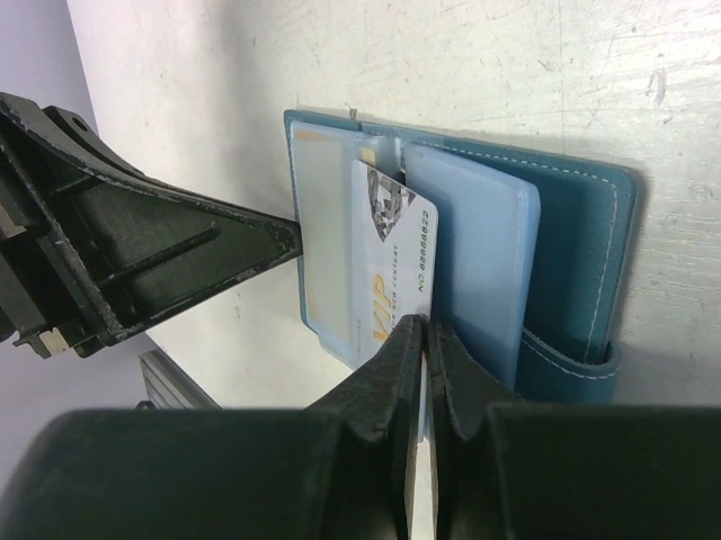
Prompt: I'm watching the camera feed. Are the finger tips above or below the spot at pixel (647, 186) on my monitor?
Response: Below

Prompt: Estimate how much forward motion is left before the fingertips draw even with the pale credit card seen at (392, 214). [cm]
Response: Approx. 2.6 centimetres

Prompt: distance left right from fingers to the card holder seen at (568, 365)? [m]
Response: 0.037 metres right

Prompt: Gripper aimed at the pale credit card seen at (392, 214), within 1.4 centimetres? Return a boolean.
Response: False

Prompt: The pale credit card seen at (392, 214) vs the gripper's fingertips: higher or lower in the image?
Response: Higher

